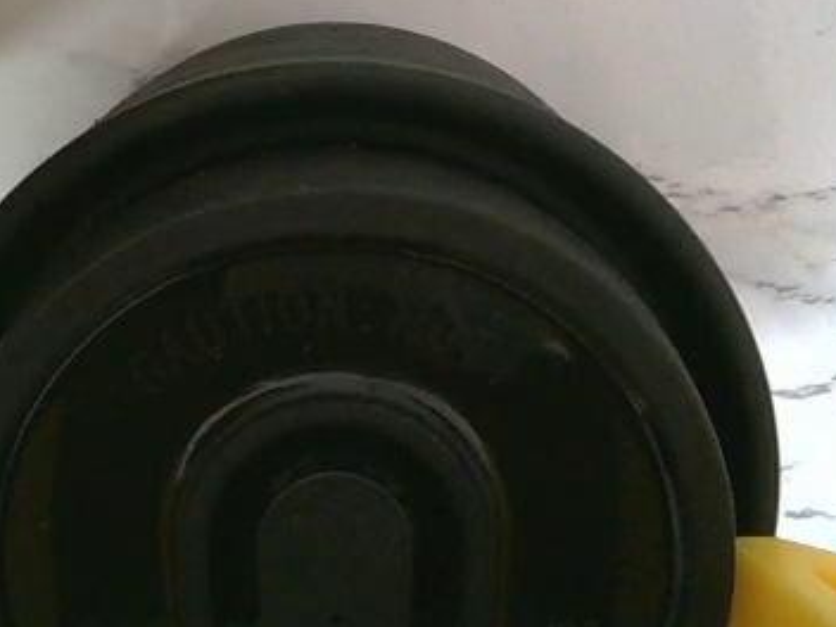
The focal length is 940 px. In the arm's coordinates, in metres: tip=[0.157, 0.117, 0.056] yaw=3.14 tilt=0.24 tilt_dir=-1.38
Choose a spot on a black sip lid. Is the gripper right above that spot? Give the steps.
Black sip lid: pixel (338, 359)
Going straight down, the gripper lands at: (341, 576)
Error right in the image ≈ 0.000 m
Error up in the image ≈ 0.027 m
Image right, in the arm's axes = (cos(yaw), sin(yaw)) = (cos(3.14), sin(3.14)) = (-1.000, 0.002)
Image up, in the arm's axes = (-sin(yaw), cos(yaw)) = (-0.002, -1.000)
Move = error right × image right + error up × image up = 0.000 × (-1.000, 0.002) + 0.027 × (-0.002, -1.000) = (0.000, -0.027) m
Goal = tip + move = (0.157, 0.117) + (0.000, -0.027) = (0.157, 0.090) m
Length of the move = √(0.000² + (-0.027)²) = 0.027 m
Lined up (within 0.02 m)? 0.027 ≥ 0.02, so no
